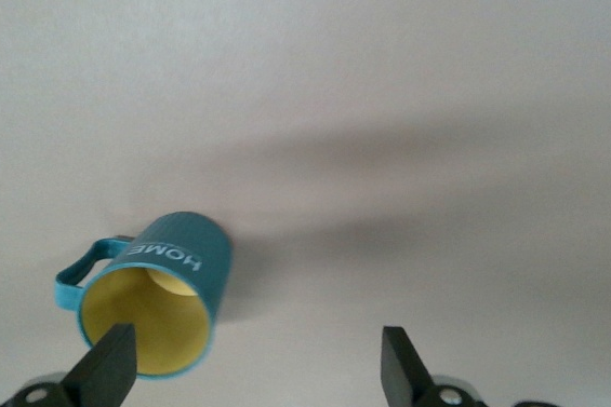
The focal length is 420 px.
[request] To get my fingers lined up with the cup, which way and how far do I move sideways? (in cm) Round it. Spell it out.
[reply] left: nine centimetres
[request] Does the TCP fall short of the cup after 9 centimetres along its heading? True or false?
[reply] true
